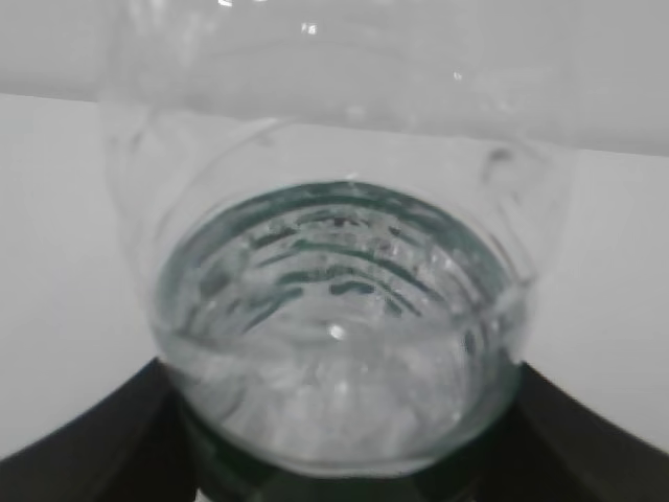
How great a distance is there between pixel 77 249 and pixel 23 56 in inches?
8.42

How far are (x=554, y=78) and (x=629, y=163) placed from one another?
6.2cm

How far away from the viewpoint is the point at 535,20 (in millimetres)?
277

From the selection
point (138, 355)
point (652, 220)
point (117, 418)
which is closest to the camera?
point (117, 418)

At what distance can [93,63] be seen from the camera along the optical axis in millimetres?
346

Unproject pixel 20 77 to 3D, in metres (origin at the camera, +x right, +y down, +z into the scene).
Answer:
(-0.223, -0.109, 0.365)

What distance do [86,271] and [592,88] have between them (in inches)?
10.86

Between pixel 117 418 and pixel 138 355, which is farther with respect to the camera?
pixel 138 355

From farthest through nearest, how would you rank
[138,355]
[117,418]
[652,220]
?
[652,220], [138,355], [117,418]

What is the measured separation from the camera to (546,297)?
19.8 cm

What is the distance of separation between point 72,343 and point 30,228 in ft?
0.259

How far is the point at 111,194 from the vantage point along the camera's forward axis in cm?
25.8

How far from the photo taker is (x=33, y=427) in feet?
0.505

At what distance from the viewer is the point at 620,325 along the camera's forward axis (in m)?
0.187

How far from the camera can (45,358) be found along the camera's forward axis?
174 mm

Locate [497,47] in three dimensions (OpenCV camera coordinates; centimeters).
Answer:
(9.0, -10.4, 29.1)

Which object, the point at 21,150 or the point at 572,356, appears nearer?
the point at 572,356

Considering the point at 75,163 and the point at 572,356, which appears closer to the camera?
the point at 572,356

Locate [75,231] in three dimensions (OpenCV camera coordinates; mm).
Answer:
(-115, 0, 228)

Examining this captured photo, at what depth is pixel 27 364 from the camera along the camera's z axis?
17.2 centimetres

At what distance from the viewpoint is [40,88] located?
36.8 cm

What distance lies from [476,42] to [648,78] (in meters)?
0.095

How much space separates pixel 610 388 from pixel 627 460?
0.113m
